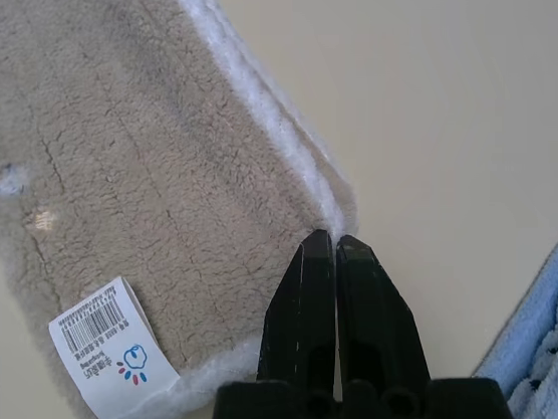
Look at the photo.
**Work out how far the spot at pixel column 285, row 362 is from the camera's viewpoint. Answer in inches.**
Somewhere near 3.0 inches.

**Work out how far the spot at pixel column 267, row 347 is from the camera's viewpoint. Answer in inches.**
Somewhere near 3.2 inches.

**Work out how far the spot at pixel column 530, row 228 is from the camera's viewpoint. Answer in inches.**
Somewhere near 8.6 inches.

**Work out how far the spot at pixel column 486, row 102 is from the camera's viewpoint. Answer in inches.**
Somewhere near 9.5 inches.

